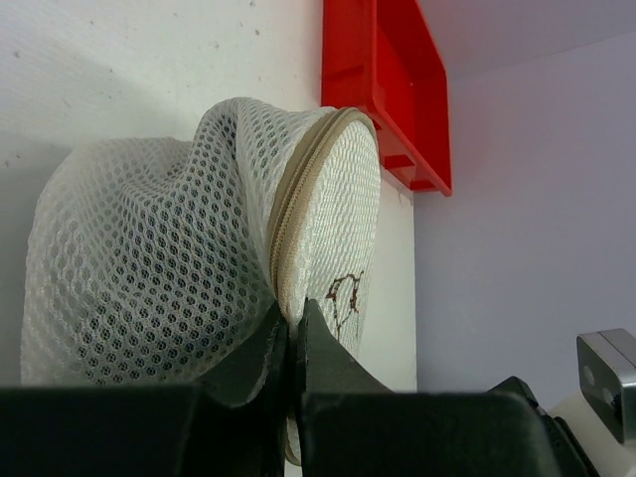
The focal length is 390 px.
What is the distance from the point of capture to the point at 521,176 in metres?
0.789

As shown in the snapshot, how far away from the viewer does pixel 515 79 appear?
0.821m

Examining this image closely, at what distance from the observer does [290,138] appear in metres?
0.127

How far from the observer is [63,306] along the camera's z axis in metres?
0.135

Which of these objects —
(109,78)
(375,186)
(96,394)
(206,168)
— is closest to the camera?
(96,394)

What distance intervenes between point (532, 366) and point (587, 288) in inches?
6.98

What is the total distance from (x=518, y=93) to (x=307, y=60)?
0.559 m

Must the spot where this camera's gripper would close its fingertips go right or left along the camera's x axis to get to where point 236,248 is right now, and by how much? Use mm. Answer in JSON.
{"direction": "left", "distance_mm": 23}

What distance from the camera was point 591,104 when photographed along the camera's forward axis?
29.41 inches

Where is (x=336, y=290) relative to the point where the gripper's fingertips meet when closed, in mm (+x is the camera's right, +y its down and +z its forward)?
(13, -5, 6)

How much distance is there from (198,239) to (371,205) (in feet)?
0.244

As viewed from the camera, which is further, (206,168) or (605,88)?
(605,88)

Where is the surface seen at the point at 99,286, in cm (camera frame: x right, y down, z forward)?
(-8.0, 1.6, 13.7)

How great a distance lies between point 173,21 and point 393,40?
1.786 feet

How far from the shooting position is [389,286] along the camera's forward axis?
67.0 cm

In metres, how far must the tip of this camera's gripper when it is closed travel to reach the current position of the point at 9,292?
0.153

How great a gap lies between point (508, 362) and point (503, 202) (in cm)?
32.1

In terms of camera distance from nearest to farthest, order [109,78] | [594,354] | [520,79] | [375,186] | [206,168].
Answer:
[206,168], [375,186], [594,354], [109,78], [520,79]

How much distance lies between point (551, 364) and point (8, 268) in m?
0.814

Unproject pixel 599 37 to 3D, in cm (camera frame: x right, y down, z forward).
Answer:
(53.4, -39.6, 74.3)

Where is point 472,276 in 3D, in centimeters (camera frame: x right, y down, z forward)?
(30.8, 7.3, 80.5)

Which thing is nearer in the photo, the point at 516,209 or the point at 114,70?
the point at 114,70

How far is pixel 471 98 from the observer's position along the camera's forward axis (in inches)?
33.82

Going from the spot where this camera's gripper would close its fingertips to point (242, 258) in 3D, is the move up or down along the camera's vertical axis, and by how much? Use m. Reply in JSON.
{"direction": "up", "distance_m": 0.018}

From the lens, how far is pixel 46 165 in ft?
0.681

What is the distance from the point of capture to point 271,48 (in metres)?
0.404

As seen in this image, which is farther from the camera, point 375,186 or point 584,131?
point 584,131
